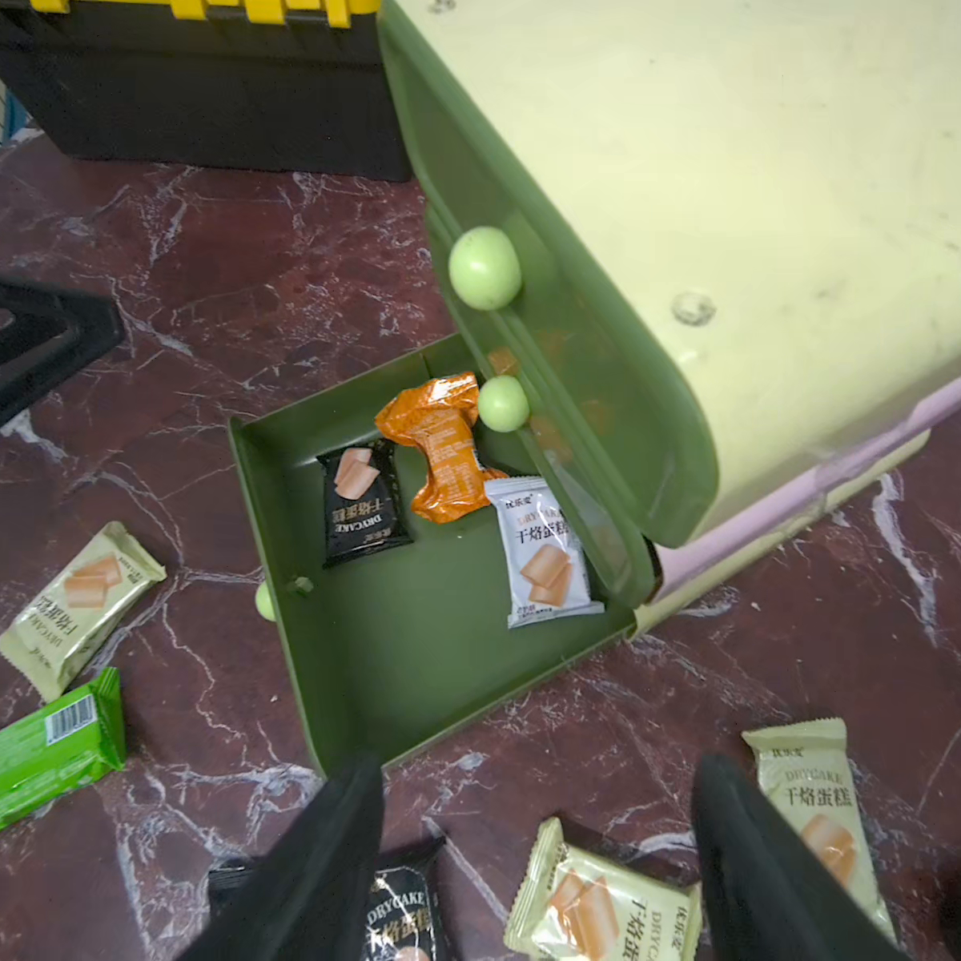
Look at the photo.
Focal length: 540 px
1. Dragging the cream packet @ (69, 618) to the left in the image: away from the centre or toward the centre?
away from the centre
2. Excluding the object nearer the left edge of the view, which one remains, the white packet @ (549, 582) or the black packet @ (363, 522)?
the white packet
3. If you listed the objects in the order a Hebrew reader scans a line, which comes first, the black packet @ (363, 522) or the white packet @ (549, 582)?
the white packet
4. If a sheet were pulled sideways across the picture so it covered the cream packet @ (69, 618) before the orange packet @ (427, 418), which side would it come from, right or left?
left
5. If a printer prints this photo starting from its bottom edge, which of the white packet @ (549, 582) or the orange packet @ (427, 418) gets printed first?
the white packet
